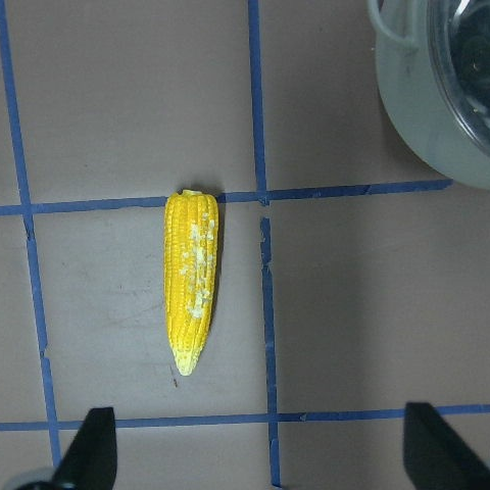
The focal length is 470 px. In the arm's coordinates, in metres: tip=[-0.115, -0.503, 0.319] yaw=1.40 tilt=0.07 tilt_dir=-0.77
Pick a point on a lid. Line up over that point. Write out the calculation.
Lid: at (485, 41)
Where the gripper would land: (243, 252)
Offset right in the image ≈ 0.204 m
Offset up in the image ≈ 0.187 m
Image right, in the arm's axes = (cos(yaw), sin(yaw)) = (cos(1.40), sin(1.40)) = (0.170, 0.985)
Image up, in the arm's axes = (-sin(yaw), cos(yaw)) = (-0.985, 0.170)
Move = offset right × image right + offset up × image up = 0.204 × (0.170, 0.985) + 0.187 × (-0.985, 0.170) = (-0.150, 0.233) m
Target = tip + move = (-0.115, -0.503) + (-0.150, 0.233) = (-0.265, -0.270) m
Length of the move = √((-0.150)² + 0.233²) = 0.277 m
Already lined up (within 0.02 m)? 0.277 ≥ 0.02, so no
